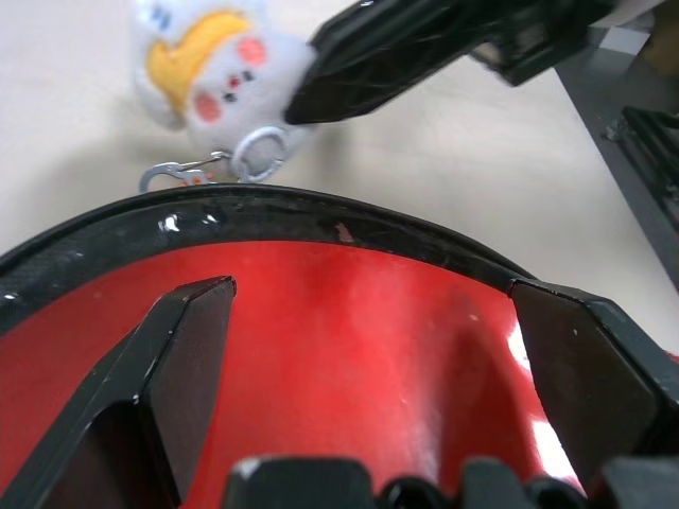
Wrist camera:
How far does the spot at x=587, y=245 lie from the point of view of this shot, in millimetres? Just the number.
184
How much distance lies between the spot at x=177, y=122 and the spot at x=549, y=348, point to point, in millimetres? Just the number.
128
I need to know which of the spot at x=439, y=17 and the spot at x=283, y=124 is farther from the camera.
spot at x=283, y=124
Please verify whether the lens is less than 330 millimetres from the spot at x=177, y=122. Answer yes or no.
Yes.
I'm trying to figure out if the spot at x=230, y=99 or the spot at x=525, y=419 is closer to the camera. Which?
spot at x=525, y=419
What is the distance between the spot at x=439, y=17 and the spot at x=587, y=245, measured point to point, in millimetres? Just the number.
125
